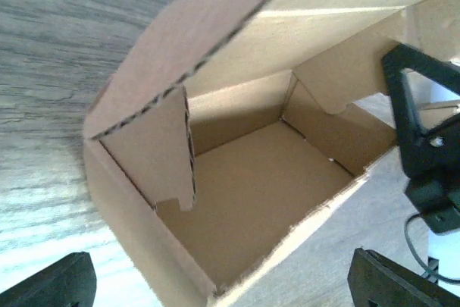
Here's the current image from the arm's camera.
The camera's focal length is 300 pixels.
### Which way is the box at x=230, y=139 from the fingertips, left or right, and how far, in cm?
right 0.7 centimeters

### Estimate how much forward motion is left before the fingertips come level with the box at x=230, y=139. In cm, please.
roughly 14.5 centimeters

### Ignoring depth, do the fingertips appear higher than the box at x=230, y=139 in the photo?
no

